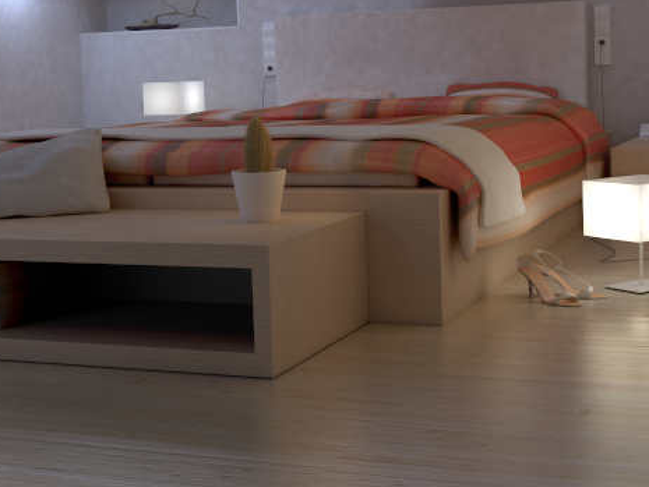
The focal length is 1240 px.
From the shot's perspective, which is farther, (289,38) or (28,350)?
(289,38)

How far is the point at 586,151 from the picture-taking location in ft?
16.5

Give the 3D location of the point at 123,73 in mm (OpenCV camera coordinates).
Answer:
(-1153, -977, 7051)

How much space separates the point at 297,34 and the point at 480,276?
3115 millimetres

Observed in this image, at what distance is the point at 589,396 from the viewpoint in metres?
2.59

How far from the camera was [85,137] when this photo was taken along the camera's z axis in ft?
12.3

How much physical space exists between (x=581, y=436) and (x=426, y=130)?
59.2 inches

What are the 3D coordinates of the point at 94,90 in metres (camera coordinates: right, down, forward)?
(-1.34, -0.89, 7.14)

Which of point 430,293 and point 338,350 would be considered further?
point 430,293

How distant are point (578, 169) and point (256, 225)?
6.84ft

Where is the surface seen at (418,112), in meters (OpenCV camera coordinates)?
(0.40, -0.56, 5.26)

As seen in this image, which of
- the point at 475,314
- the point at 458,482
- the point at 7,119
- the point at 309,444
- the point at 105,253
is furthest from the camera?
the point at 7,119

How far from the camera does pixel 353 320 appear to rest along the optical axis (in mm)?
3304

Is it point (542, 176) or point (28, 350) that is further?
point (542, 176)

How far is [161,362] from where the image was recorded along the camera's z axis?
2929 mm

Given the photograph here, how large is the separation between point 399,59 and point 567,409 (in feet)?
13.2

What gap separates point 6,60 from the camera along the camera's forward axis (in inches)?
255

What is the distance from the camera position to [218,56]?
681 cm

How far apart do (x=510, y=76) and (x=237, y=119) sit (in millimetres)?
1449

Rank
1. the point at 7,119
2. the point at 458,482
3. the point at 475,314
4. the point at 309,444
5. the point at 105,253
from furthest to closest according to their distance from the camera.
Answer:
the point at 7,119 → the point at 475,314 → the point at 105,253 → the point at 309,444 → the point at 458,482

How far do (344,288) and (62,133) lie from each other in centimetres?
126

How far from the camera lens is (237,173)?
3182mm

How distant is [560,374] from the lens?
2.78 m
